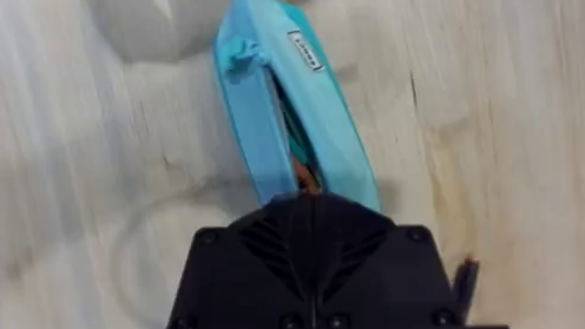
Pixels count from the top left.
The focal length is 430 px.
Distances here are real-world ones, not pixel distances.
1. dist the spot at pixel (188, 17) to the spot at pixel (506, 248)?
roughly 33.2 centimeters
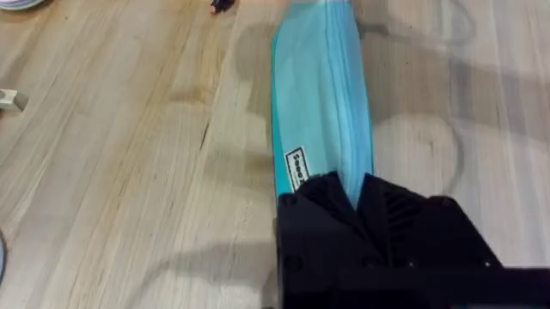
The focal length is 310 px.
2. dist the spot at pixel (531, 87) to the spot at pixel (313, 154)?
roughly 26.3 centimeters
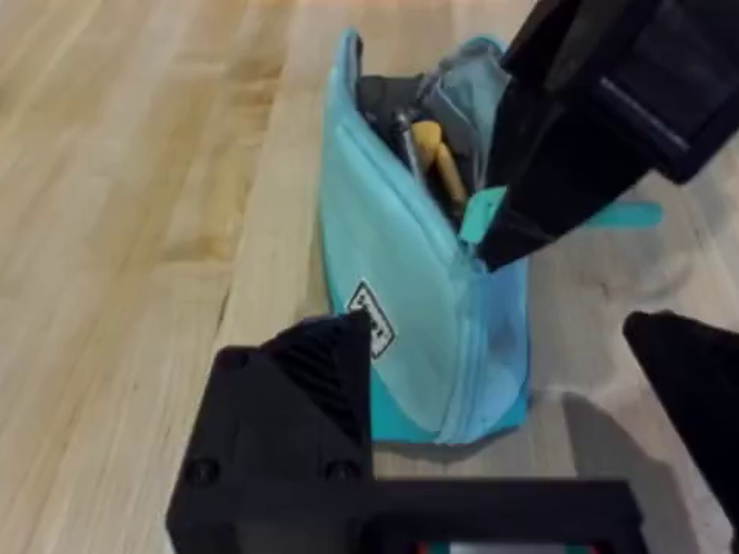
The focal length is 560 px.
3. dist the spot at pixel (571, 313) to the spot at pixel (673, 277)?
roughly 6.6 centimeters
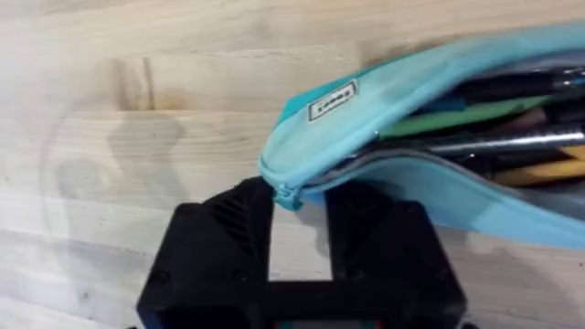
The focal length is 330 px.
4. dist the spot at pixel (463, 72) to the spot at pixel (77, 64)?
roughly 33.5 centimeters
